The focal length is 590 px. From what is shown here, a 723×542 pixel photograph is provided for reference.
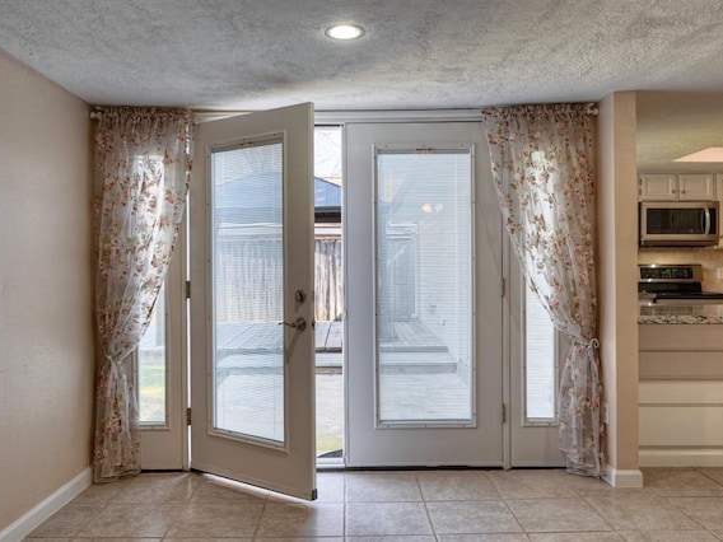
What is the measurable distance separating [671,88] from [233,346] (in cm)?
276

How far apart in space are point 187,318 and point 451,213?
66.4 inches

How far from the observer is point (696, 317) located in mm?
3561

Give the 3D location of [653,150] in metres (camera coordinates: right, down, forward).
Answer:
(2.33, -0.96, 4.74)

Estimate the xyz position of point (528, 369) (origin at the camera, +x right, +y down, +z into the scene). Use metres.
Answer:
(1.00, 0.59, 3.55)

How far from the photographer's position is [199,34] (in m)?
2.38

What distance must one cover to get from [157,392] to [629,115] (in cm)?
313

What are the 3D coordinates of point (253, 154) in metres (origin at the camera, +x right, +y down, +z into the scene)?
(-0.59, -0.64, 3.23)

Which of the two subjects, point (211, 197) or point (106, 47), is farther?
point (211, 197)

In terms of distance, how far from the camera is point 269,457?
3.15 m

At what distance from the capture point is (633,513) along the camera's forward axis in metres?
2.90

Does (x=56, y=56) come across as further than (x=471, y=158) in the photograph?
No

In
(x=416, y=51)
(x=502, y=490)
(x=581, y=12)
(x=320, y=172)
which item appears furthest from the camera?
(x=320, y=172)

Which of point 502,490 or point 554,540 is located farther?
point 502,490

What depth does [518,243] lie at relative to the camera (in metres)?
3.44

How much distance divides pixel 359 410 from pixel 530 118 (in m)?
1.99

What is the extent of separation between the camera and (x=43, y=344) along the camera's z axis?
9.45 feet

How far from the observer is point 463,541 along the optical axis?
8.54ft

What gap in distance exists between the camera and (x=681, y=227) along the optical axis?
5.74 m

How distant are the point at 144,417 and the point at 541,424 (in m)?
2.37

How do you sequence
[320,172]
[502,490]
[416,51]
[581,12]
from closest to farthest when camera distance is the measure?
1. [581,12]
2. [416,51]
3. [502,490]
4. [320,172]

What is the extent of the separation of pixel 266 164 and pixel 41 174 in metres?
1.11

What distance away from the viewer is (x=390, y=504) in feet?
9.93
